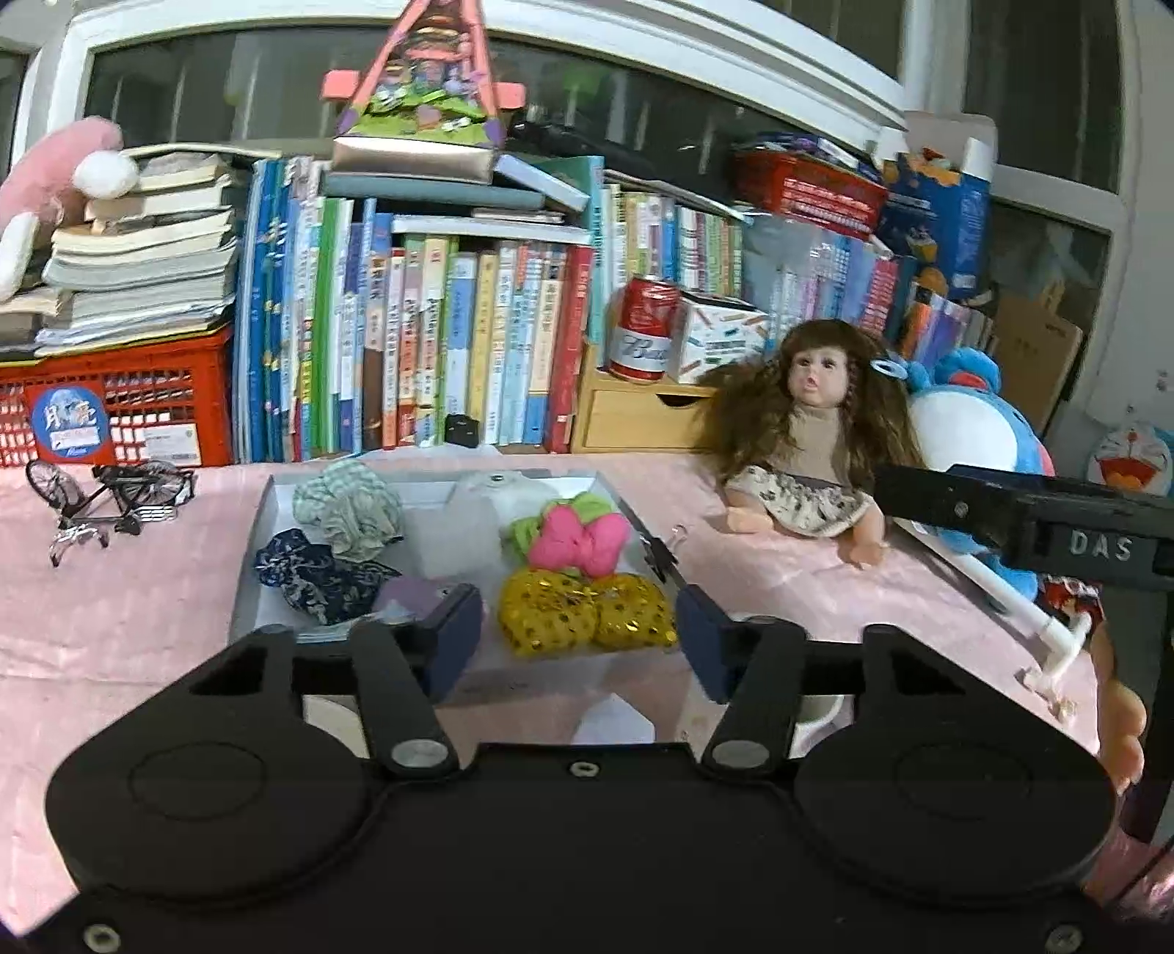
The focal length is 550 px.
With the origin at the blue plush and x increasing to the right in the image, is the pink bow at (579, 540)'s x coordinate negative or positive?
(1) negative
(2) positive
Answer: 1
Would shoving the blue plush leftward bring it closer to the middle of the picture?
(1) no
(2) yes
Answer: 2
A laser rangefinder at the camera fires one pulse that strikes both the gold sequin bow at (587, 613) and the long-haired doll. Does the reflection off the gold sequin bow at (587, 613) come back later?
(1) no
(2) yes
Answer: 1
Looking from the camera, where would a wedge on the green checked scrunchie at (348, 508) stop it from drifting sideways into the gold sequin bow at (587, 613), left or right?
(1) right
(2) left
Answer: 1
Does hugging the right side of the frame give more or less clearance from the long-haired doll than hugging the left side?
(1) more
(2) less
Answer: 2
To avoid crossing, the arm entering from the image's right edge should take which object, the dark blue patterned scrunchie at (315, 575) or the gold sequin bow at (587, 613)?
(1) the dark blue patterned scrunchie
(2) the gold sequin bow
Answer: 2
